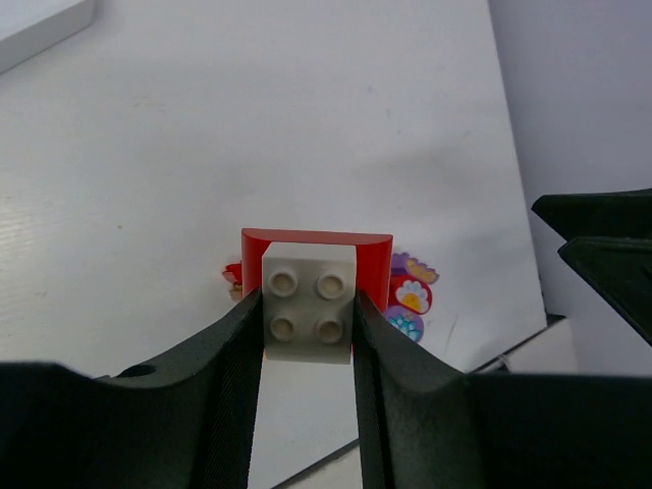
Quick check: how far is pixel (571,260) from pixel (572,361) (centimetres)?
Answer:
approximately 59.4 cm
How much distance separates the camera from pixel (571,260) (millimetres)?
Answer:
approximately 198 mm
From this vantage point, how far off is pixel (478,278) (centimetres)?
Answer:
approximately 57.4 cm
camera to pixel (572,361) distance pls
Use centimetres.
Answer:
approximately 67.5 cm
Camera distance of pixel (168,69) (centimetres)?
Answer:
approximately 36.6 cm
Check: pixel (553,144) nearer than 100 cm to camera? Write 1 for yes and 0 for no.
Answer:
1
